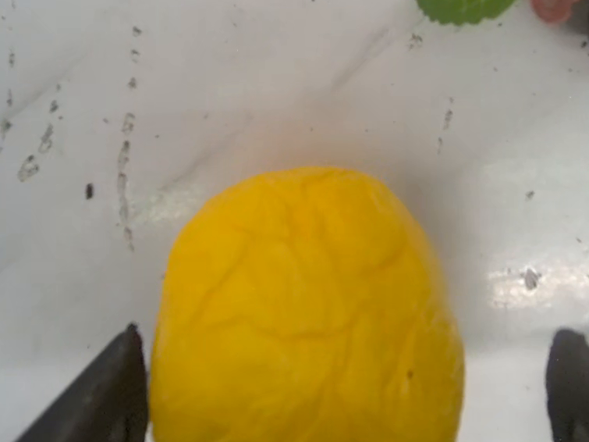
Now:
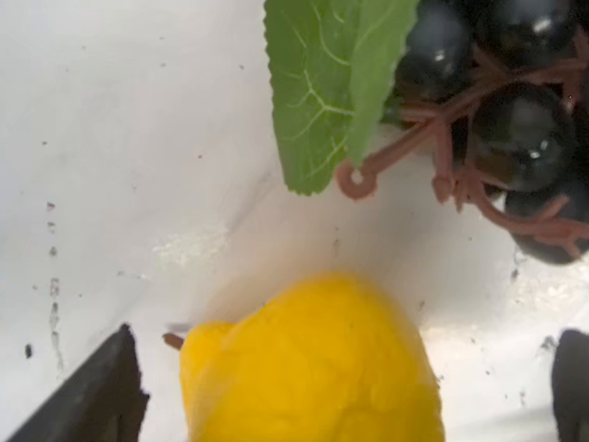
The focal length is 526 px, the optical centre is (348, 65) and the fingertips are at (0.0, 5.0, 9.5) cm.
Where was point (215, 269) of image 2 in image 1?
[313, 126]
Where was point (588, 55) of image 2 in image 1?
out of view
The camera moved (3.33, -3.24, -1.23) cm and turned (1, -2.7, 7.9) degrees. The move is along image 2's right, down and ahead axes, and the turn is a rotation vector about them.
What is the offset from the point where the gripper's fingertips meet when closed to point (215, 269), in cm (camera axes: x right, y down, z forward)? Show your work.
Same point in image 1: (313, 126)
Lens distortion: small
Without the rotation = (313, 126) rotated by (-1, 2.7, -7.9) degrees = (347, 138)
Shift in x = 347 - 215 = 132 px
Pixels from centre = 347 - 348 = -1 px
Depth = (focal length * move right - pixels from centre * move ahead) / shift = (526 * 3.33 - (-1) * (-1.23)) / 132 = (1751.58 - 1.23) / 132 = 1750.35 / 132 = 13.3 cm
Right of the camera ≈ -3.4 cm
Down from the camera ≈ 4.8 cm
Offset = (right, down, depth) - fingertips = (-3.4, 4.8, 13.3) - (0.0, 5.0, 9.5) = (-3.4, -0.2, 3.8) cm
Would closing now pinch that exact spot? no
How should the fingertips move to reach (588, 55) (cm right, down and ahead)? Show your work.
Same point in image 1: out of view, so can't triangulate
Depth by eye ≈ 9.7 cm
Right of the camera = (x - centre x) * depth / focal length = (588 - 348) * 9.7 / 526 = 4.4 cm
Down from the camera = (y - centre y) * depth / focal length = (55 - 65) * 9.7 / 526 = -0.2 cm
Offset = (right, down, depth) - fingertips = (4.4, -0.2, 9.7) - (0.0, 5.0, 9.5) = (4.4, -5.2, 0.2) cm
Would closing now pinch that exact spot? no
